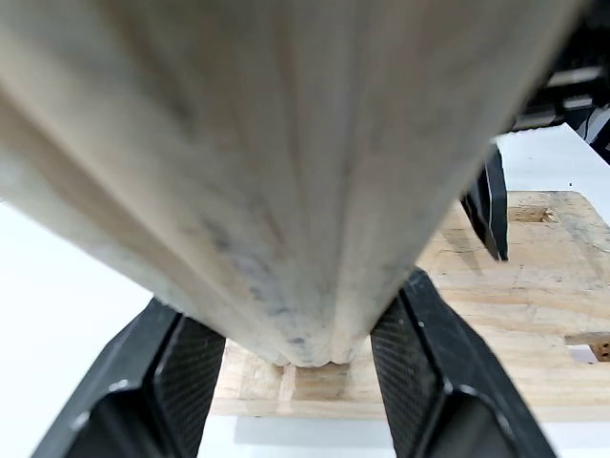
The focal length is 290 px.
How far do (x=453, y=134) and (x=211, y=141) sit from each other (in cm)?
2.9

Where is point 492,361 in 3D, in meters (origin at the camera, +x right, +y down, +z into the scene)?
(0.037, 0.023, 0.057)

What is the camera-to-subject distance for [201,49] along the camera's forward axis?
0.096ft

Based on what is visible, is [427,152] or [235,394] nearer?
[427,152]

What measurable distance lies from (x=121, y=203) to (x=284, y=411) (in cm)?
9.6

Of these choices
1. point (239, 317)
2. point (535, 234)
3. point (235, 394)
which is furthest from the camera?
point (535, 234)

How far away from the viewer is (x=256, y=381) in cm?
11.2

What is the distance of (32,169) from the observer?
36 millimetres

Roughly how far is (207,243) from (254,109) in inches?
0.92

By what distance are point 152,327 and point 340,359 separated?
62 millimetres

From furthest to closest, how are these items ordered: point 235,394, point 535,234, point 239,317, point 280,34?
point 535,234 → point 235,394 → point 239,317 → point 280,34

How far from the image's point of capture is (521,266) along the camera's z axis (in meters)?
0.168

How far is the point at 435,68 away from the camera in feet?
0.101

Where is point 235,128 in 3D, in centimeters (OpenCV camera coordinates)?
(-0.8, -1.3, 3.3)

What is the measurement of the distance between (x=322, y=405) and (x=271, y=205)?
93 mm

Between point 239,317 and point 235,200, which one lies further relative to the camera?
point 239,317

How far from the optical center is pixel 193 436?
6.6 cm

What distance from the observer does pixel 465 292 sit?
145mm

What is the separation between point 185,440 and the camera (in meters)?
0.063

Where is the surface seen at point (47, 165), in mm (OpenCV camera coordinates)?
(-32, -10, 36)

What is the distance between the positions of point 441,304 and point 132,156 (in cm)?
6.3

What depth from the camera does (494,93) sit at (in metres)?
0.033

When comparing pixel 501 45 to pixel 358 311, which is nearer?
pixel 501 45
